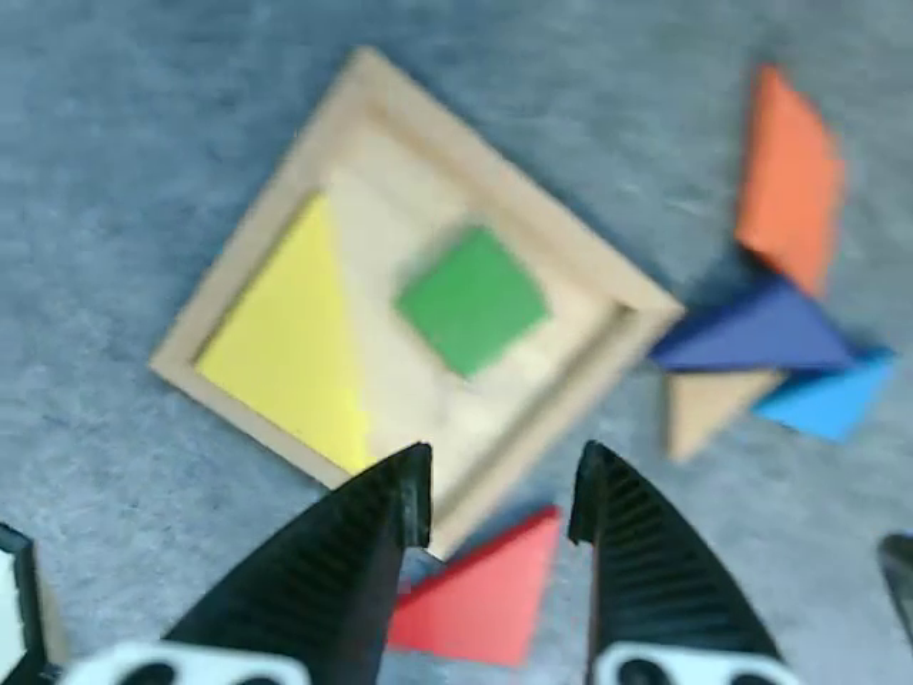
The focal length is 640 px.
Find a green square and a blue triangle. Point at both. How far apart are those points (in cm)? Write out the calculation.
Green square: at (477, 300), depth ≈ 19.5 cm
Blue triangle: at (822, 406), depth ≈ 20.7 cm
Gap across the image ≈ 11.6 cm
Depth gap = 20.7 - 19.5 = 1.2 cm
Total distance = √(gap across the image² + depth gap²) = √(11.6² + 1.2²) = 11.7 cm
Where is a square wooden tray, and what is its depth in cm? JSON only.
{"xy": [404, 171], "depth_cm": 19.2}
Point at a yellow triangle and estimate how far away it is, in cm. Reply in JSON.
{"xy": [280, 356], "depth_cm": 20.5}
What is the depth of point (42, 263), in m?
0.204
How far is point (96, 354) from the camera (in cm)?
21.4
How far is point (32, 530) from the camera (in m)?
0.235
